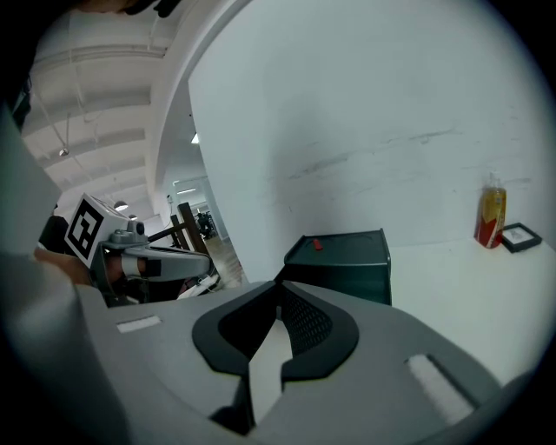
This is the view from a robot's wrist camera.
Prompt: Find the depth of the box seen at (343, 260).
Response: roughly 262 millimetres

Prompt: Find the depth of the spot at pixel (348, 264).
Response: roughly 242 millimetres

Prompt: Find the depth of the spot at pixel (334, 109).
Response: roughly 276 millimetres

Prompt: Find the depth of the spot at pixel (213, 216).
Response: roughly 4032 millimetres

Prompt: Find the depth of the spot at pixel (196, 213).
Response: roughly 4242 millimetres

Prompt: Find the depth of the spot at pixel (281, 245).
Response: roughly 578 millimetres

